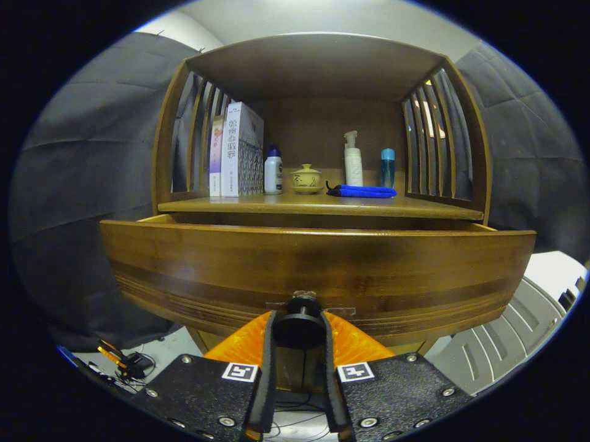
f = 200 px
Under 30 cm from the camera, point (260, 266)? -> yes
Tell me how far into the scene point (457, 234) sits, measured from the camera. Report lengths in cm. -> 12.6
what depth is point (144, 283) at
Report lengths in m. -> 0.177
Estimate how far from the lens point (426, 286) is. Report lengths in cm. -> 13.4
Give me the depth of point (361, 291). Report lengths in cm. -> 14.3
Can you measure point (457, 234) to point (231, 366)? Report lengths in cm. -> 18.4
